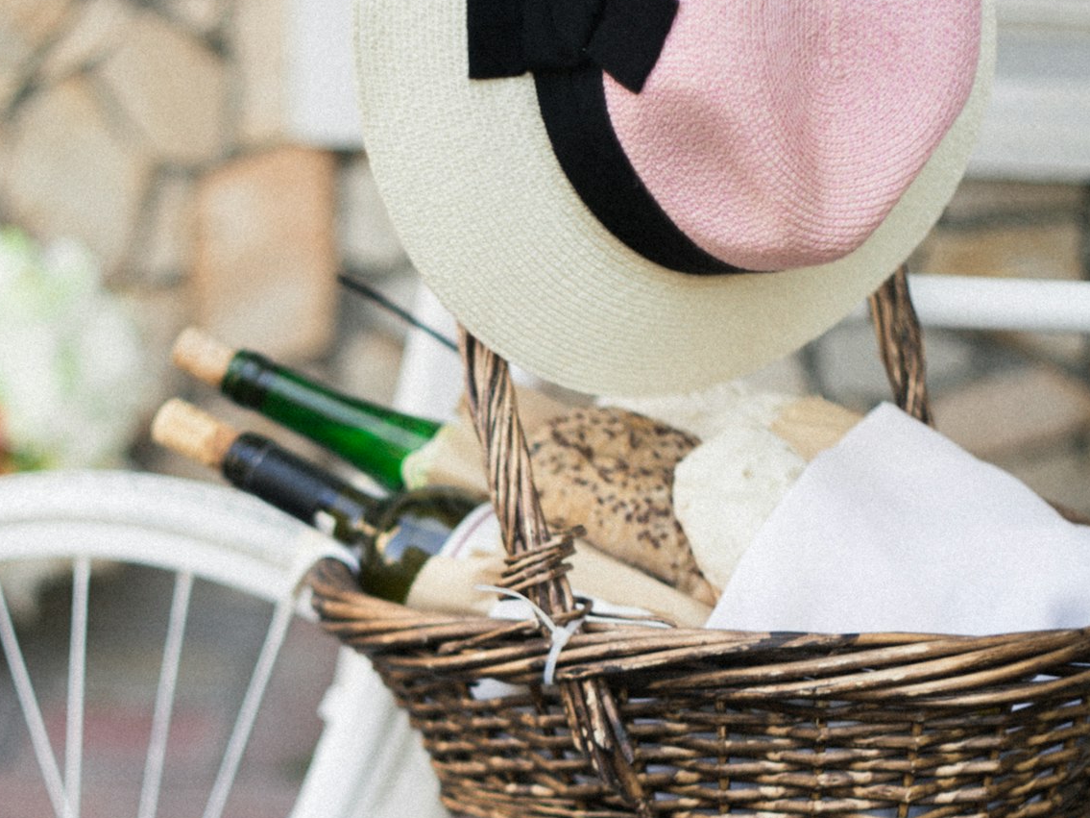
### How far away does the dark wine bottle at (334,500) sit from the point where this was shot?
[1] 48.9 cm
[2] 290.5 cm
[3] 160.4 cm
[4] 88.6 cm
3

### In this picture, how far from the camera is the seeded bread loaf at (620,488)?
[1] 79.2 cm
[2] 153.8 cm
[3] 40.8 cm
2

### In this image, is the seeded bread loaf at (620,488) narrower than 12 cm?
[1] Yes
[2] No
1

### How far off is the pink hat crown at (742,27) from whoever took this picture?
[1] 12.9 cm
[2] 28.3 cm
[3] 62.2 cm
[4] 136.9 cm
4

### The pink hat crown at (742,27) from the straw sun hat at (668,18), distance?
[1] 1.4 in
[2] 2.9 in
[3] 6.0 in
1

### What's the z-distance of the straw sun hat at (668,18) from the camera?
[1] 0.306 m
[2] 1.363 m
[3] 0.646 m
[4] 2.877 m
2

